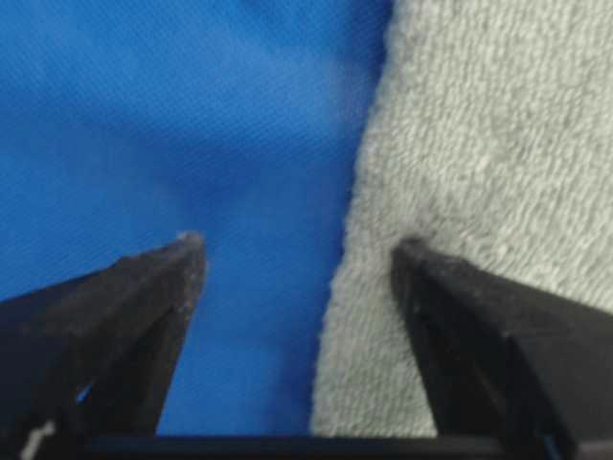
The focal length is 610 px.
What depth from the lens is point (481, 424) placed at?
0.121 metres

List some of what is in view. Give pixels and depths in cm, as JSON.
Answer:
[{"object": "bath towel", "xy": [498, 134], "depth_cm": 14.8}, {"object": "blue sheet", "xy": [172, 125], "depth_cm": 16.0}]

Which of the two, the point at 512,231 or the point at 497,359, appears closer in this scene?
the point at 497,359

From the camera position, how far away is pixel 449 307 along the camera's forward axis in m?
0.119

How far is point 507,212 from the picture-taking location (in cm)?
15.2

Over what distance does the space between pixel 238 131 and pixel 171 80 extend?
0.069 ft

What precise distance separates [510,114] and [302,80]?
0.169 feet

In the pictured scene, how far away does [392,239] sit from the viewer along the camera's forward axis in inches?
6.18

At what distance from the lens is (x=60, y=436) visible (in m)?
0.087

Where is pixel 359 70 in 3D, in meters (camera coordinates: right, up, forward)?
(0.016, 0.039, 0.153)

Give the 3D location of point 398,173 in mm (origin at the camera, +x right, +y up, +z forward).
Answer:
(26, 13, 152)

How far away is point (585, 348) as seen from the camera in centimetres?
9.0

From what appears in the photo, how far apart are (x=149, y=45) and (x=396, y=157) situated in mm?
68

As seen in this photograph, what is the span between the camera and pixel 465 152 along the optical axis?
148 mm

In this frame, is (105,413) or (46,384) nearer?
(46,384)

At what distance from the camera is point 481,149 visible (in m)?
0.149
